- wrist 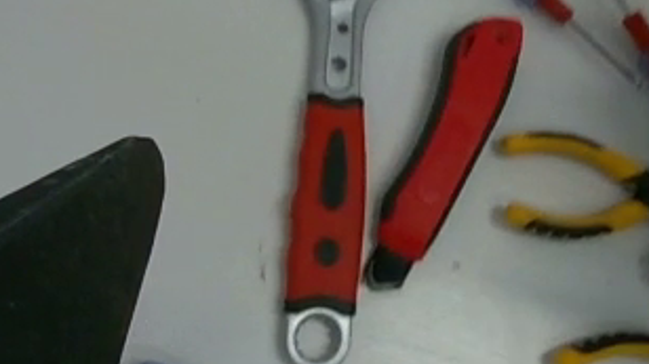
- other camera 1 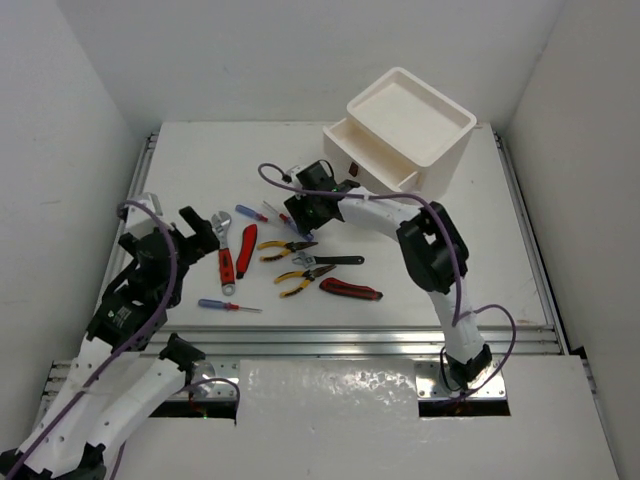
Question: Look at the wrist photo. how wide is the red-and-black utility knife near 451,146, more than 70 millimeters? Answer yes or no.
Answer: no

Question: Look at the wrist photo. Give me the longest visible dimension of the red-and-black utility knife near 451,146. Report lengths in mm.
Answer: about 153 millimeters

